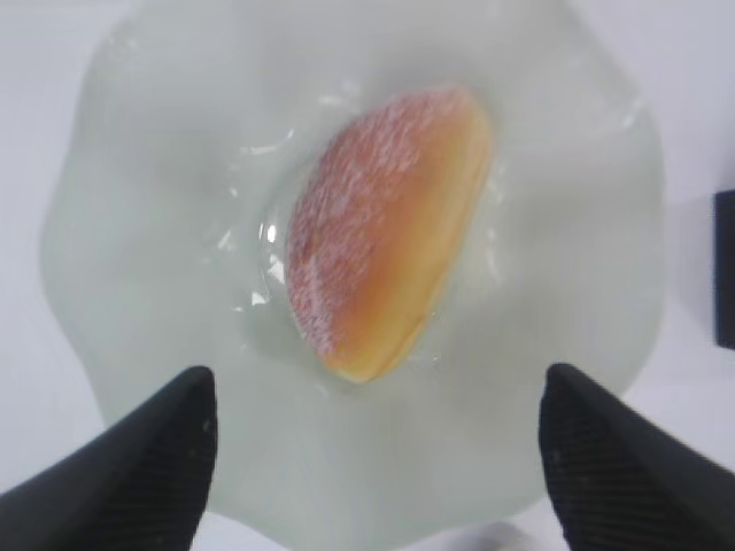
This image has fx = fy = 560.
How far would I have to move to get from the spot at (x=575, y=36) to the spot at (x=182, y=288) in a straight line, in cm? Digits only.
17.8

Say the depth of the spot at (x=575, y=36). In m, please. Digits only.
0.213

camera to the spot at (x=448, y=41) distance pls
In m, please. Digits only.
0.208

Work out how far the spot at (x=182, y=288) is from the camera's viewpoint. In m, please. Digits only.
0.223

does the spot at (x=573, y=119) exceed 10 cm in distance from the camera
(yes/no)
Yes

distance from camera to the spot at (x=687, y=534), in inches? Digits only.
2.7

